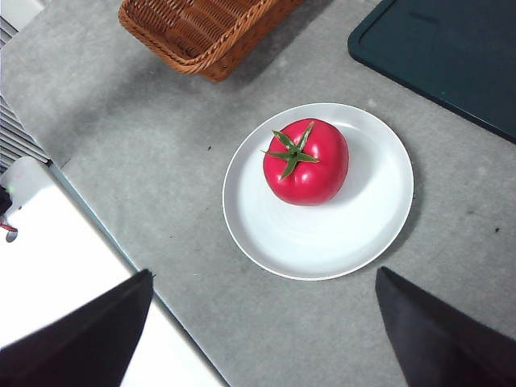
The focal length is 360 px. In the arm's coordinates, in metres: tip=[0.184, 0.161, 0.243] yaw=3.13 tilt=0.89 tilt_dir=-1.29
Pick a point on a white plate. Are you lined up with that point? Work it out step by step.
White plate: at (325, 241)
Spot straight below the gripper: (349, 338)
Gap right in the picture ≈ -0.013 m
Gap up in the picture ≈ 0.085 m
Picture right, in the arm's axes = (cos(yaw), sin(yaw)) = (cos(3.13), sin(3.13)) = (-1.000, 0.012)
Picture up, in the arm's axes = (-sin(yaw), cos(yaw)) = (-0.012, -1.000)
Move = gap right × picture right + gap up × picture up = -0.013 × (-1.000, 0.012) + 0.085 × (-0.012, -1.000) = (0.012, -0.085) m
Target = tip + move = (0.184, 0.161) + (0.012, -0.085) = (0.196, 0.076) m
Length of the move = √(0.012² + (-0.085)²) = 0.086 m
Lined up (within 0.02 m)? 0.086 ≥ 0.02, so no
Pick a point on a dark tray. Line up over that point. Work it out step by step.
Dark tray: at (448, 50)
Spot straight below the gripper: (349, 338)
Gap right in the picture ≈ 0.130 m
Gap up in the picture ≈ 0.276 m
Picture right, in the arm's axes = (cos(yaw), sin(yaw)) = (cos(3.13), sin(3.13)) = (-1.000, 0.012)
Picture up, in the arm's axes = (-sin(yaw), cos(yaw)) = (-0.012, -1.000)
Move = gap right × picture right + gap up × picture up = 0.130 × (-1.000, 0.012) + 0.276 × (-0.012, -1.000) = (-0.133, -0.274) m
Target = tip + move = (0.184, 0.161) + (-0.133, -0.274) = (0.051, -0.113) m
Length of the move = √((-0.133)² + (-0.274)²) = 0.305 m
Already lined up (within 0.02 m)? 0.305 ≥ 0.02, so no
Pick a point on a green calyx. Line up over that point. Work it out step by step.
Green calyx: at (294, 155)
Spot straight below the gripper: (349, 338)
Gap right in the picture ≈ -0.023 m
Gap up in the picture ≈ 0.141 m
Picture right, in the arm's axes = (cos(yaw), sin(yaw)) = (cos(3.13), sin(3.13)) = (-1.000, 0.012)
Picture up, in the arm's axes = (-sin(yaw), cos(yaw)) = (-0.012, -1.000)
Move = gap right × picture right + gap up × picture up = -0.023 × (-1.000, 0.012) + 0.141 × (-0.012, -1.000) = (0.021, -0.141) m
Target = tip + move = (0.184, 0.161) + (0.021, -0.141) = (0.205, 0.020) m
Length of the move = √(0.021² + (-0.141)²) = 0.143 m
Already lined up (within 0.02 m)? 0.143 ≥ 0.02, so no
